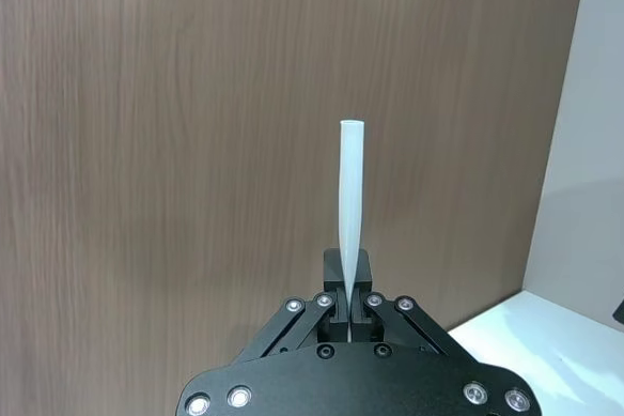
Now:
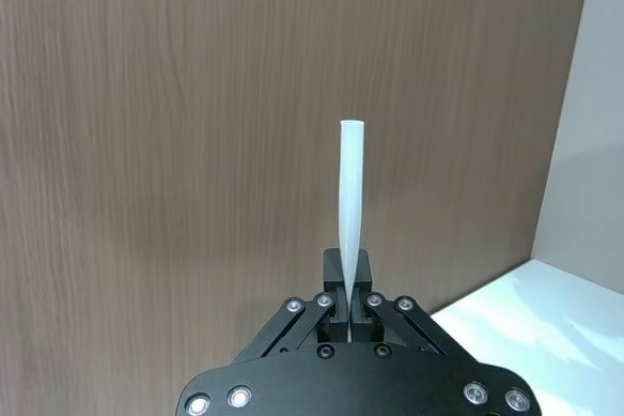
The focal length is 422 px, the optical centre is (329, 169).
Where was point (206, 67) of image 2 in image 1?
[210, 108]
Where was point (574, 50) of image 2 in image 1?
[563, 89]
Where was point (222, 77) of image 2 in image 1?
[225, 117]
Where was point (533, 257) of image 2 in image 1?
[524, 288]
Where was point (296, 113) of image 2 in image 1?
[293, 150]
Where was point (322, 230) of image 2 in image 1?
[315, 261]
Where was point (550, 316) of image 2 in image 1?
[540, 348]
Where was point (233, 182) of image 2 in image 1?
[231, 215]
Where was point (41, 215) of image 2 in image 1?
[49, 245]
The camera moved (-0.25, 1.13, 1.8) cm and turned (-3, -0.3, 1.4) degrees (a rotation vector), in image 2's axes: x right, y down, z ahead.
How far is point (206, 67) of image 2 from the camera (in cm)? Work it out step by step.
Same point in image 1: (210, 108)
Lens distortion: small
With the camera's turn undone = (210, 108) rotated by (3, 0.3, -1.4) degrees = (210, 88)
Shift in y = 88 - 67 = 21 px
Pixels from centre = 88 - 169 = -81 px
Depth = (focal length * move down - pixels from centre * move ahead) / shift = (422 * 1.13 - (-81) * 1.8) / 21 = (476.86 - (-145.8)) / 21 = 622.66 / 21 = 29.7 cm
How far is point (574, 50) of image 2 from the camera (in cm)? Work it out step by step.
Same point in image 1: (563, 89)
Lens distortion: small
With the camera's turn undone = (563, 89) rotated by (3, 0.3, -1.4) degrees = (566, 60)
Shift in y = 60 - 50 = 10 px
Pixels from centre = 60 - 169 = -109 px
Depth = (focal length * move down - pixels from centre * move ahead) / shift = (422 * 1.13 - (-109) * 1.8) / 10 = (476.86 - (-196.2)) / 10 = 673.06 / 10 = 67.3 cm
